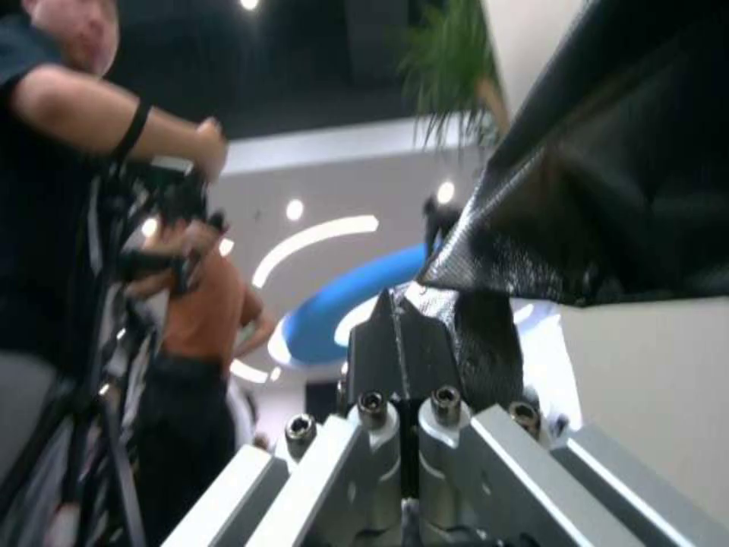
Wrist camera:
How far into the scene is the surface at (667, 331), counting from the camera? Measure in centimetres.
38.9 centimetres

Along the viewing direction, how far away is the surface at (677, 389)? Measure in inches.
15.0 inches

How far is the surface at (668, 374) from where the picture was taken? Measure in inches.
15.4 inches

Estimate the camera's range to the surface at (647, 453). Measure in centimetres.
43.5 centimetres

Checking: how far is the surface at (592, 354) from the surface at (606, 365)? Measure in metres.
0.034 metres

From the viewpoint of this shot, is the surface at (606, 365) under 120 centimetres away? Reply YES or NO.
YES

